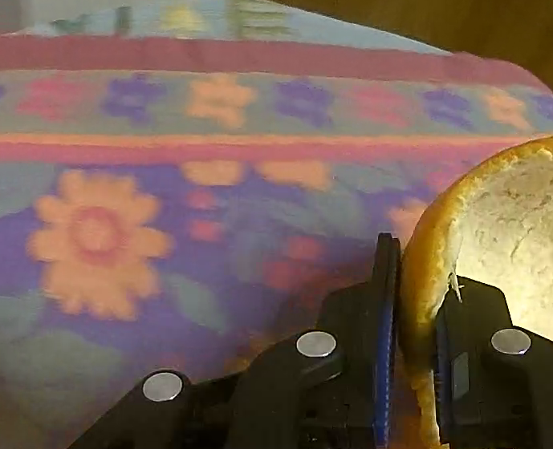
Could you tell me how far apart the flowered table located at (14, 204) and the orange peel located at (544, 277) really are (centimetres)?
18.0 cm.

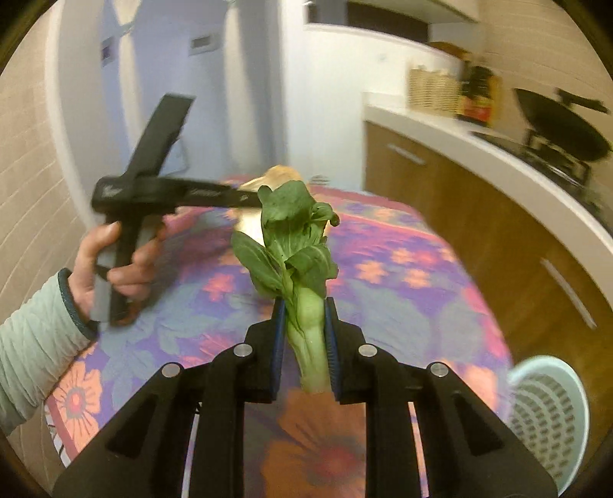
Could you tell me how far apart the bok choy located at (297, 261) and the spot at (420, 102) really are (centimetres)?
74.4 cm.

